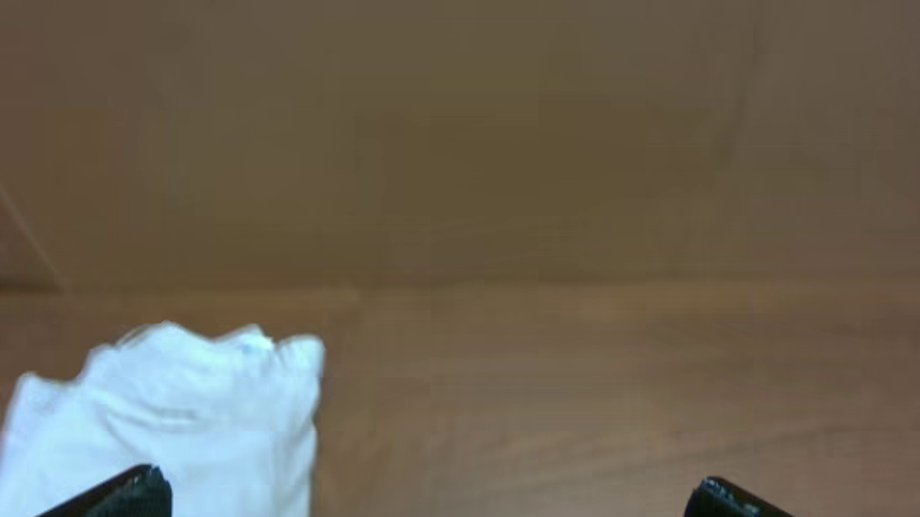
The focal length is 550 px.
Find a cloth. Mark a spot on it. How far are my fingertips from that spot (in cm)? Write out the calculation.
Where the fingertips would meet: pixel (426, 498), depth ≈ 9.5 cm
Cloth: pixel (185, 403), depth ≈ 50.5 cm
Forward = object depth − fingertip depth = 50.5 − 9.5 = 41.0 cm
Right of the fingertips ≈ -22.8 cm
Down from the fingertips ≈ 5.8 cm
Distance = √(forward² + right² + down²) = √(41.0² + (-22.8)² + 5.8²) = 47.3 cm
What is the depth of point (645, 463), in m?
0.520
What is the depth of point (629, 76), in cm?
55.3
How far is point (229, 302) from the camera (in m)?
0.696
